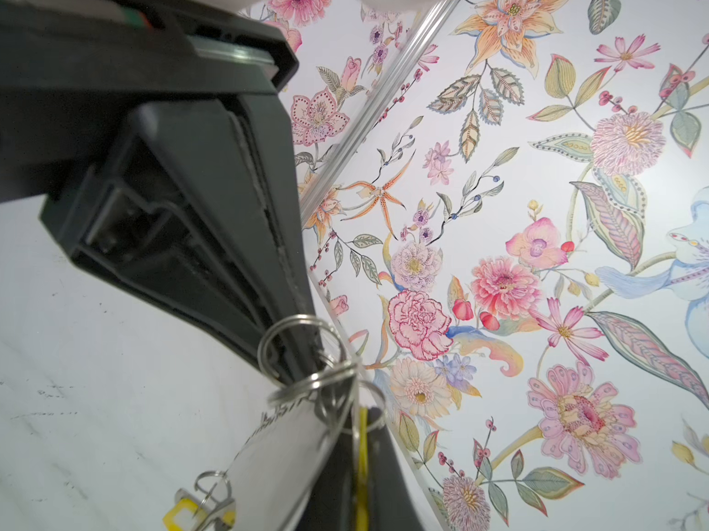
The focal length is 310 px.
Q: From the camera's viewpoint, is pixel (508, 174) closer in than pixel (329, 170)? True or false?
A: True.
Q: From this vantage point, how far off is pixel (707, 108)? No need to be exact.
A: Pixel (707, 108) has a depth from the camera of 43cm.
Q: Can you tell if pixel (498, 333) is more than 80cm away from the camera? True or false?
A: False.
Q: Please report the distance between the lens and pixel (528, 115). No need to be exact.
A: Looking through the camera, pixel (528, 115) is about 57cm away.
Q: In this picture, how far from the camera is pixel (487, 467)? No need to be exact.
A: The depth of pixel (487, 467) is 57cm.
